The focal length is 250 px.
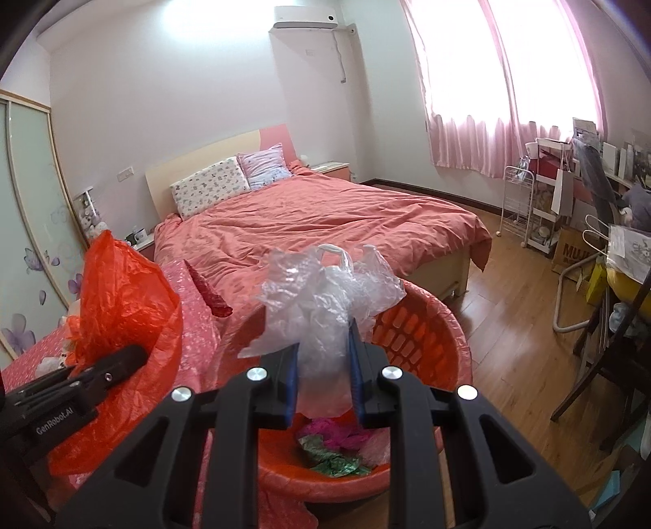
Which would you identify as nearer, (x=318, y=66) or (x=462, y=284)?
(x=462, y=284)

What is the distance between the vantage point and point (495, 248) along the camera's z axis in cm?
148.9

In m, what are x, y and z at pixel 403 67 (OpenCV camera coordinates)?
(0.830, -2.078, 1.910)

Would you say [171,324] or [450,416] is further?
[171,324]

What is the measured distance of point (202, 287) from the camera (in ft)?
1.807

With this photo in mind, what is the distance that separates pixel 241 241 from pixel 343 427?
1026 millimetres

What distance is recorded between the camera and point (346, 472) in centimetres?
26.4

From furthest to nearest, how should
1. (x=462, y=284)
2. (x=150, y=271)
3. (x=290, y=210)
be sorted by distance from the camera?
1. (x=290, y=210)
2. (x=462, y=284)
3. (x=150, y=271)

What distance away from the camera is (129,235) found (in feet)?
5.900

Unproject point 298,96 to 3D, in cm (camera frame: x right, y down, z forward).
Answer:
(-28.3, -184.7, 225.8)

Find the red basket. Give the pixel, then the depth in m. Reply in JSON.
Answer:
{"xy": [423, 326], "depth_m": 0.281}

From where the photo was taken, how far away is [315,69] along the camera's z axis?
2.199 meters

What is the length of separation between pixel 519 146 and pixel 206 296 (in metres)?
2.185

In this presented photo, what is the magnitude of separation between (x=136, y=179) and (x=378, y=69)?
111.12 inches

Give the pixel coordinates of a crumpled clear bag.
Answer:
[325, 292]

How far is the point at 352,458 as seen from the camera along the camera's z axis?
0.300 meters

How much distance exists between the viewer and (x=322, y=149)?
8.725ft

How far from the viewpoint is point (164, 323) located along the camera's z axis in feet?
0.464

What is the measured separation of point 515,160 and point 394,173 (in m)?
1.559
